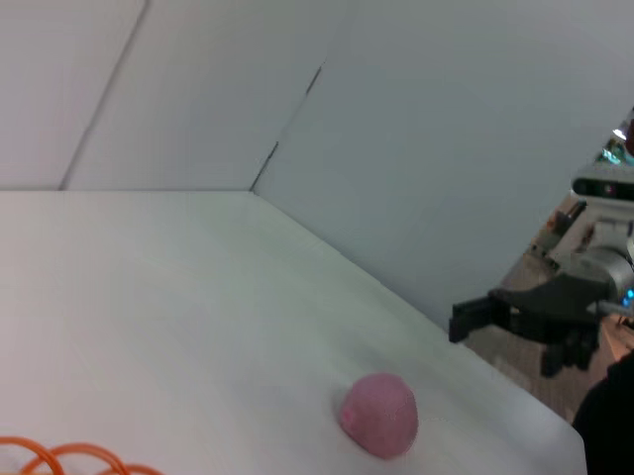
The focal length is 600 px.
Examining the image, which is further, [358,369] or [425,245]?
[425,245]

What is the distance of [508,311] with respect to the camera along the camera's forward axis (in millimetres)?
504

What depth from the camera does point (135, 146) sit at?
0.652m

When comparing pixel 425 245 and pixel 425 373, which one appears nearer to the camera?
pixel 425 373

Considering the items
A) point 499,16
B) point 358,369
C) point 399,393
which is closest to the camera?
point 399,393

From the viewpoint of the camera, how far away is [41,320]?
1.366 ft

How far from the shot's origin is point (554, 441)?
0.714m

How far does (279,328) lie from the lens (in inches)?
23.39

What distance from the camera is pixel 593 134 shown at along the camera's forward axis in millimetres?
781

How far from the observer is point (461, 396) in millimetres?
687

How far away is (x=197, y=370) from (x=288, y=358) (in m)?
0.112

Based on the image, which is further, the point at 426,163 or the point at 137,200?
the point at 426,163

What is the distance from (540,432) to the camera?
0.717 m

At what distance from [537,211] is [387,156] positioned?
219 mm

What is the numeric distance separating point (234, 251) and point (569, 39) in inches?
19.93

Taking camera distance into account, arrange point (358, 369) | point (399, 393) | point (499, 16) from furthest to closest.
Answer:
point (499, 16) > point (358, 369) > point (399, 393)

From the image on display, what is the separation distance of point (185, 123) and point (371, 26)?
337 mm

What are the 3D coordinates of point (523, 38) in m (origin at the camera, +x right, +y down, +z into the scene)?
(0.280, -0.266, 0.801)

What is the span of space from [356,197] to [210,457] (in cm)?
57.4

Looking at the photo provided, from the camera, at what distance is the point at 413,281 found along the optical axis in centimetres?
88.5

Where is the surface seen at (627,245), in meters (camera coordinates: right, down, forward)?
(0.295, 0.005, 0.568)

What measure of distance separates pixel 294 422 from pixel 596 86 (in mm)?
590

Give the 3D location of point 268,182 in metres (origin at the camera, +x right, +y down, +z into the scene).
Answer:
(-0.066, -0.092, 0.957)
